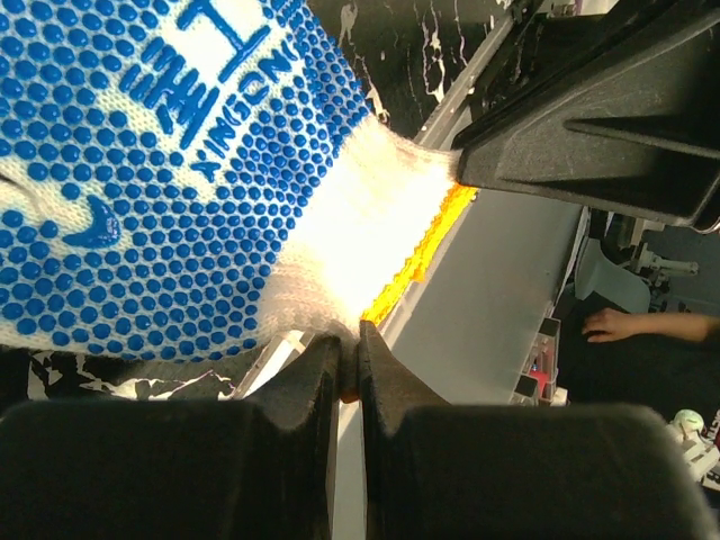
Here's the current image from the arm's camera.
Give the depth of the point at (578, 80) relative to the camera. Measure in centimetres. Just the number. 13.0
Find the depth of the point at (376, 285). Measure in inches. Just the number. 5.6
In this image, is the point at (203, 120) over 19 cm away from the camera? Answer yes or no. No.
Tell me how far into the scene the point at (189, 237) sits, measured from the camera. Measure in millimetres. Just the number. 109
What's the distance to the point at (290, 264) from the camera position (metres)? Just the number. 0.126
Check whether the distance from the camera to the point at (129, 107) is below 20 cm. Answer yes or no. Yes.
